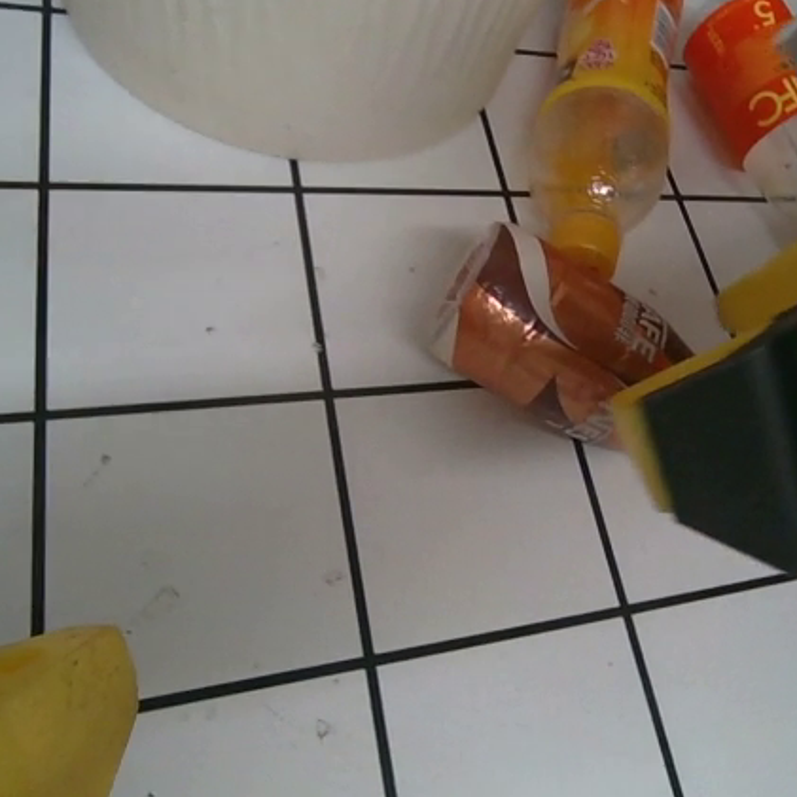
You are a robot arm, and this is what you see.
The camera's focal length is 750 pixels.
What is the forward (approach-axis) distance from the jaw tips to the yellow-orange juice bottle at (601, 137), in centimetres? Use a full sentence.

Projected onto the approach axis, the distance from the fingertips to the yellow-orange juice bottle at (601, 137) comes to 28 centimetres.

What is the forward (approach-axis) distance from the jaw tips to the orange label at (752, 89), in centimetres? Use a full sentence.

Projected onto the approach axis, the distance from the fingertips to the orange label at (752, 89) comes to 35 centimetres.

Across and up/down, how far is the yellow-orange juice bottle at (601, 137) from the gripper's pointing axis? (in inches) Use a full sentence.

The sideways and vertical offset from the gripper's axis to the yellow-orange juice bottle at (601, 137) is 2 inches right and 1 inch up.

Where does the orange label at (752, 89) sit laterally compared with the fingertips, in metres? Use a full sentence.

The horizontal offset in the image from the tool tip to the orange label at (752, 89) is 0.14 metres right.

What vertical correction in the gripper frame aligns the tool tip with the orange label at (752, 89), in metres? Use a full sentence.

For the arm to point straight at the orange label at (752, 89), its up/down shift in the tool frame is 0.04 metres up.

